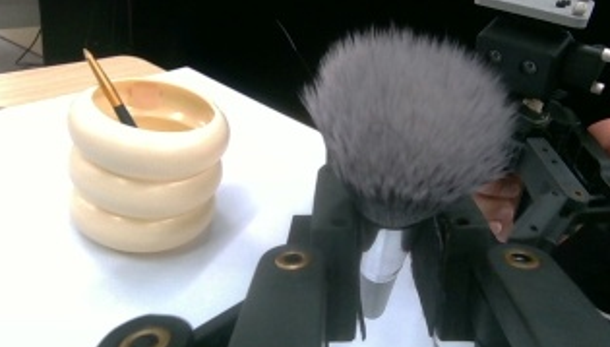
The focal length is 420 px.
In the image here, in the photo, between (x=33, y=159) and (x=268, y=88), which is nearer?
(x=33, y=159)

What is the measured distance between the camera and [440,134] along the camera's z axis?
0.07 meters

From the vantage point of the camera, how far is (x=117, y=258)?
30.4cm

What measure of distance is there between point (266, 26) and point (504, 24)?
92.4cm

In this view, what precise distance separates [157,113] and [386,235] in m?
0.28

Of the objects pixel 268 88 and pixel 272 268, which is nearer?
pixel 272 268

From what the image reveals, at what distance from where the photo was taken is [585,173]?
0.19 metres

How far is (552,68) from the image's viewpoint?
0.666 ft

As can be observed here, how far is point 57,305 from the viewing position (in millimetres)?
265

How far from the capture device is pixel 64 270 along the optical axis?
11.26 inches

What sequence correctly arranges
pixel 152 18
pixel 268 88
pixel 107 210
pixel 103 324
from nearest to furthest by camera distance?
pixel 103 324
pixel 107 210
pixel 268 88
pixel 152 18

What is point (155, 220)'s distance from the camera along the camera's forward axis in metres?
0.29

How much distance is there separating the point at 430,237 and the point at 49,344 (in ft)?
0.80

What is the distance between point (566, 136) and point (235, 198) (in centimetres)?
27.7

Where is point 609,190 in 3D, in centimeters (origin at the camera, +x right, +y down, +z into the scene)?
(13.5, 0.8, 17.4)

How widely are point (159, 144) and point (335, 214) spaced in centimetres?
20.6

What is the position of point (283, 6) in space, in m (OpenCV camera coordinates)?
(-0.050, -0.405, 1.023)

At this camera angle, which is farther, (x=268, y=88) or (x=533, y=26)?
(x=268, y=88)

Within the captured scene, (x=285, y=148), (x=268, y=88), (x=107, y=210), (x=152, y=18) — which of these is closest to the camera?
(x=107, y=210)

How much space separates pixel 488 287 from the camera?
0.07 meters

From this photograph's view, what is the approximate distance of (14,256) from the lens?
0.28 m

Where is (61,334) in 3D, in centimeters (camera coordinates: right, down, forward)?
(-13.7, 9.1, 25.0)

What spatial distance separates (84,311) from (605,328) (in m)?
0.28
